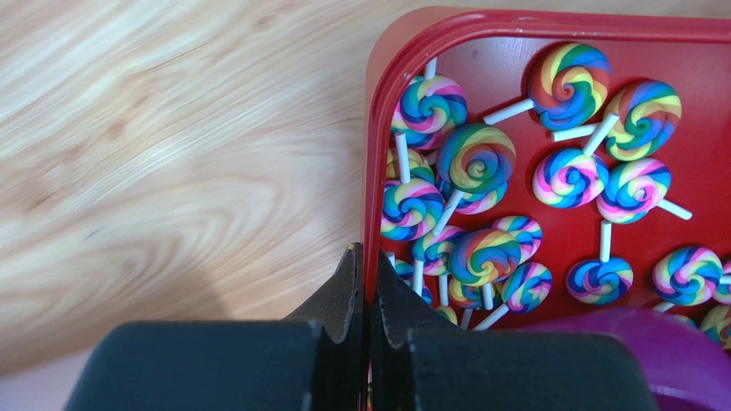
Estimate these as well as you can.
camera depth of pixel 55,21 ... 18 cm
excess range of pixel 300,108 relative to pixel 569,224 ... 3 cm
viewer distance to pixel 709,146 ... 14 cm
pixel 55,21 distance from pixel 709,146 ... 29 cm
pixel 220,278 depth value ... 21 cm
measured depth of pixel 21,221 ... 21 cm
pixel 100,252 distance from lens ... 21 cm
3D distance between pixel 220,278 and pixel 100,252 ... 7 cm
